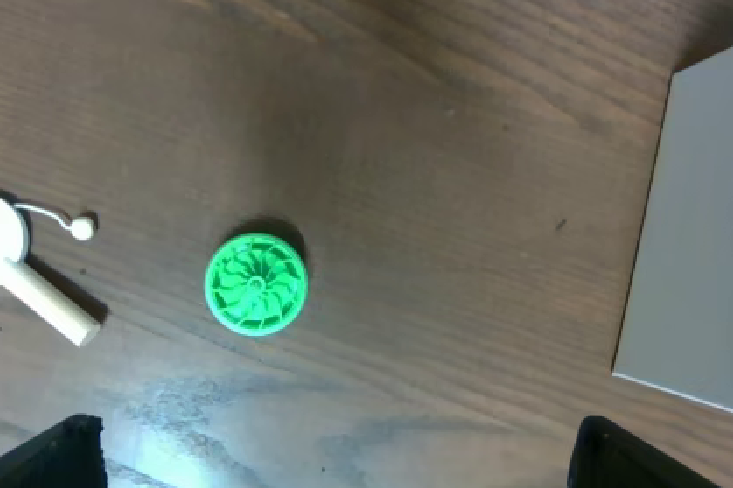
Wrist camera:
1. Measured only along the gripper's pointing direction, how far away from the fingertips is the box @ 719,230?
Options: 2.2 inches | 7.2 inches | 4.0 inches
7.2 inches
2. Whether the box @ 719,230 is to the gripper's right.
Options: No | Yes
Yes
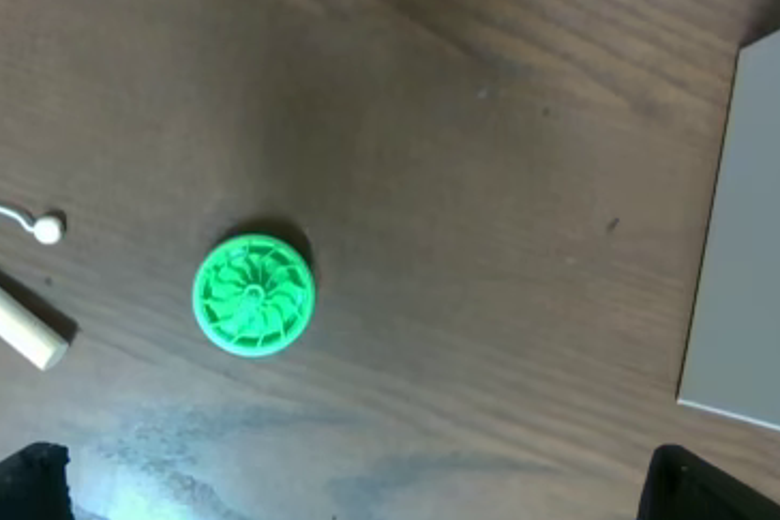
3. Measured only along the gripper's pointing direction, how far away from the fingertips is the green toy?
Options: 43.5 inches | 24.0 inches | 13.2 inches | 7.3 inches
7.3 inches
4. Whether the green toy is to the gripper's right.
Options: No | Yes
No
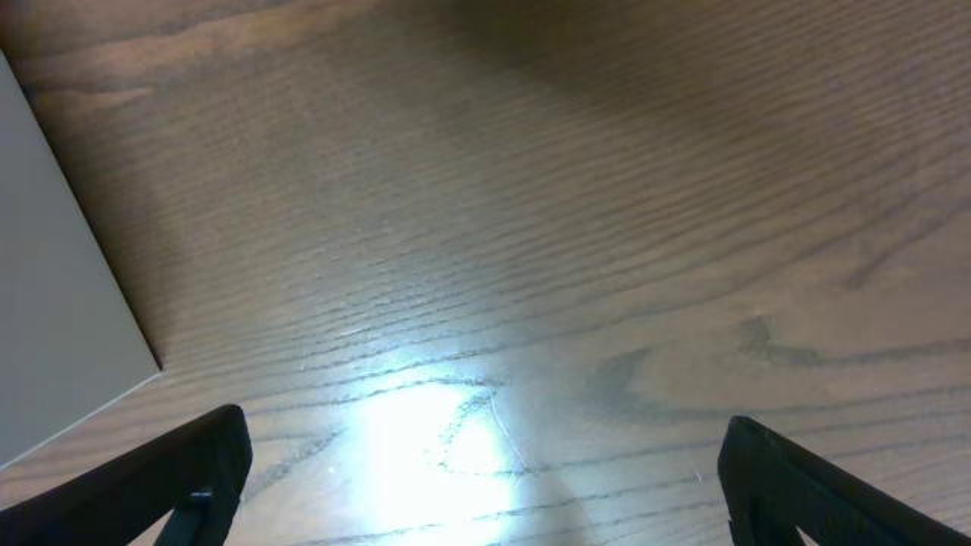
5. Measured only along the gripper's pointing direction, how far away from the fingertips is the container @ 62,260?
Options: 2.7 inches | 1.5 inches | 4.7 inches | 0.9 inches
4.7 inches
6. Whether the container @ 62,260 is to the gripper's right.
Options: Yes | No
No
